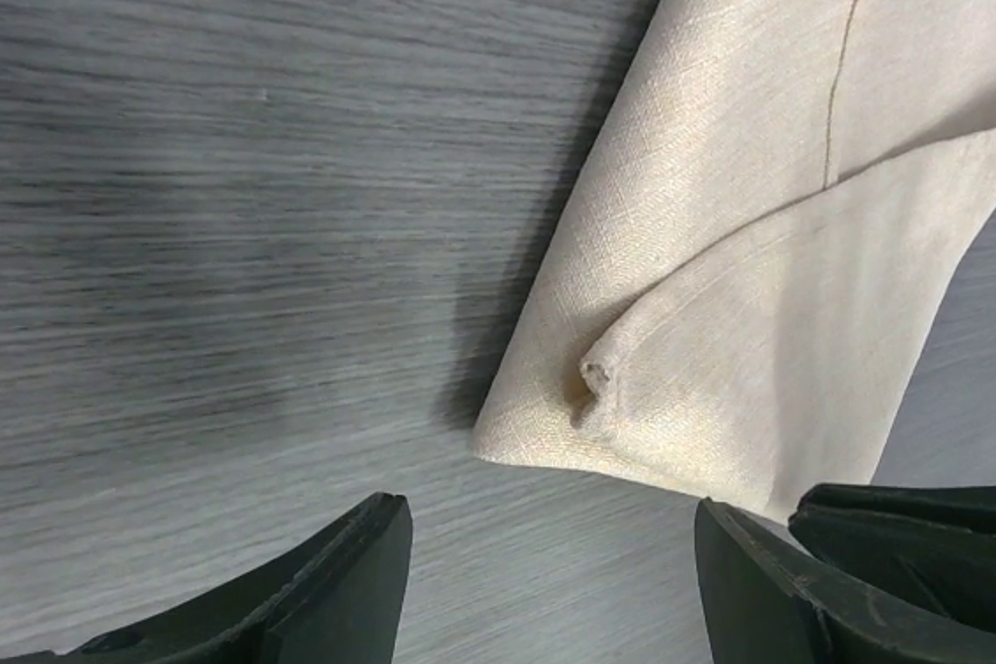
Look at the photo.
The white cloth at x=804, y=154: nearer than 300 millimetres to the end effector's fingertips? True or false? Answer: True
